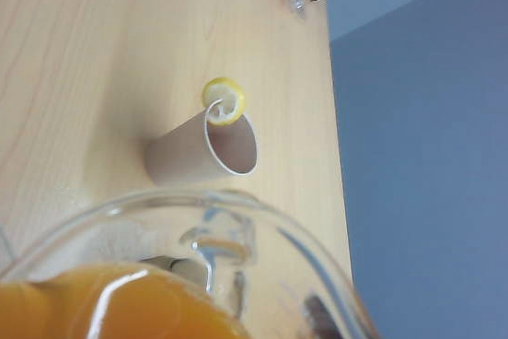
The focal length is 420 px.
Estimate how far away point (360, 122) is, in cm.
215.0
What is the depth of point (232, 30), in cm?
62.9
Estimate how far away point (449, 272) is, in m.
1.545
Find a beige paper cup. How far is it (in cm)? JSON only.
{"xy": [199, 151], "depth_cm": 35.8}
